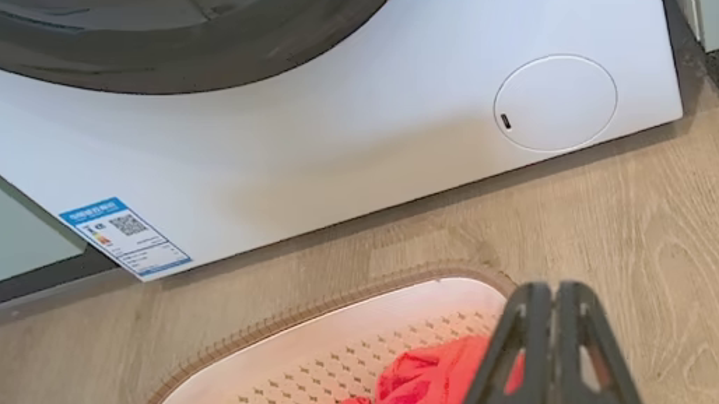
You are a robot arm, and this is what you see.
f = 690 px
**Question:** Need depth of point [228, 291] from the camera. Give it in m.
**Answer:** 0.81

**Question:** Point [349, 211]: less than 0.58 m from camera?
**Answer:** no

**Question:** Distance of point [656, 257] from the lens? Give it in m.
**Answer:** 0.56

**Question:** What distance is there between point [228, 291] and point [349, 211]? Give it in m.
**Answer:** 0.17

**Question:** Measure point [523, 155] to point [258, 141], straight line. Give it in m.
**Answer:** 0.24

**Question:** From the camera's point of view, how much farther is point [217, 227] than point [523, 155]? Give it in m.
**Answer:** 0.10

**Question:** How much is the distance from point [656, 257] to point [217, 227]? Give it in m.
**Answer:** 0.44

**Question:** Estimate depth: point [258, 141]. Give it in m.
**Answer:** 0.66

